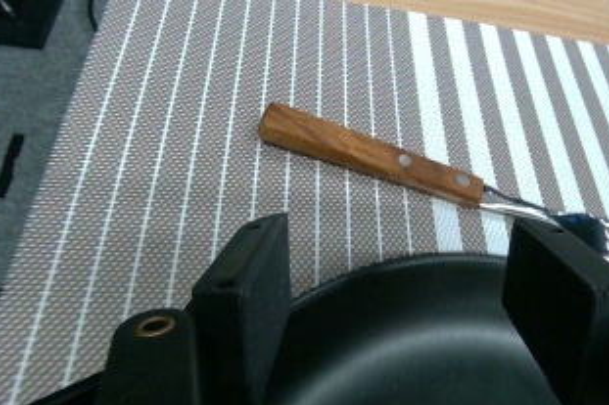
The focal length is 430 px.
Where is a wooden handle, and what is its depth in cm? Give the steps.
Position in the image: (310, 135)
Edges: (262, 119), (483, 192)
Size in pixels = √((483 − 262)² + (192 − 119)²) = 233 px
Physical size ≈ 9.9 cm
Depth = focal length × physical size / size in pixels = 430 × 9.9 / 233 = 18.3 cm
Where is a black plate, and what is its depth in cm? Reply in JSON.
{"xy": [408, 388], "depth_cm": 13.9}
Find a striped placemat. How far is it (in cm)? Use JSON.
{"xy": [517, 104], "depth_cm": 23.0}
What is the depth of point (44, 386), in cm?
12.7
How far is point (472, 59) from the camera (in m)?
0.24
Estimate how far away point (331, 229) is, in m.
0.17
